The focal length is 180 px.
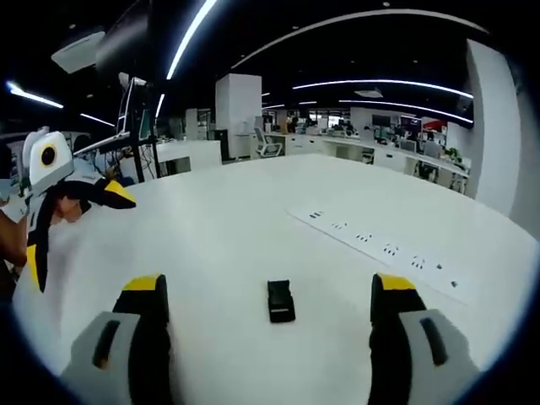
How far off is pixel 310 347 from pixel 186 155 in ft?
6.712

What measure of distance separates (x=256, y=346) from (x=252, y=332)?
1.3 centimetres

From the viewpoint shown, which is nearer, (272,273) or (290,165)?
(272,273)

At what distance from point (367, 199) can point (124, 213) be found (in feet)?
1.620

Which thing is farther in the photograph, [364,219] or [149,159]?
[149,159]

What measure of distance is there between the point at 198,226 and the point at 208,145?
6.181 ft

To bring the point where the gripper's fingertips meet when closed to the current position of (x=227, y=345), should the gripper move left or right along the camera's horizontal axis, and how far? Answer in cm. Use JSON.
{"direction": "left", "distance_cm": 4.0}

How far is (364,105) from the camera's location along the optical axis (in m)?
4.217

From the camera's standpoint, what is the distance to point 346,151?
273.8 centimetres

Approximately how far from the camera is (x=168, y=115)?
4.395 m

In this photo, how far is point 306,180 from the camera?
0.428m

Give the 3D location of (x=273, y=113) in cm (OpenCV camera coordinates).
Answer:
(14.3, -284.0, 525.5)

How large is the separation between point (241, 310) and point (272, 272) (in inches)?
2.05

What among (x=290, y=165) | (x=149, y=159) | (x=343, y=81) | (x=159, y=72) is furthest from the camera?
(x=343, y=81)

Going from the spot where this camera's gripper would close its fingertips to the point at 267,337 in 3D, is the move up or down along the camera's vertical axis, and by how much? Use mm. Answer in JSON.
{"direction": "down", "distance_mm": 40}

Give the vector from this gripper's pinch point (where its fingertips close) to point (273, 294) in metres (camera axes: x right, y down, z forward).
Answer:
(-0.008, 0.020, 0.005)

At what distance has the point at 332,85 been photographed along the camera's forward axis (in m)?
4.174

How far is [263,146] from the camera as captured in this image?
3.203 m

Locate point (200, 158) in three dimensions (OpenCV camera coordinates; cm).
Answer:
(-78.7, -49.6, 189.0)

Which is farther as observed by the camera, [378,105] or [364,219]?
[378,105]

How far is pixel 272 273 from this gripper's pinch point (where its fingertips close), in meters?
0.037

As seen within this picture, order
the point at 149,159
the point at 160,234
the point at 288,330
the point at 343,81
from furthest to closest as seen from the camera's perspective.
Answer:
1. the point at 343,81
2. the point at 149,159
3. the point at 160,234
4. the point at 288,330

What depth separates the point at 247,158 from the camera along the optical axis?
175.59 inches

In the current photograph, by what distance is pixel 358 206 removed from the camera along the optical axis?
0.292 m

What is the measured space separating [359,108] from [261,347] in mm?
5549

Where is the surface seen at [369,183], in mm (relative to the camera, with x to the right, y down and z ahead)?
(261, -47, 413)

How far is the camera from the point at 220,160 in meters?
2.031
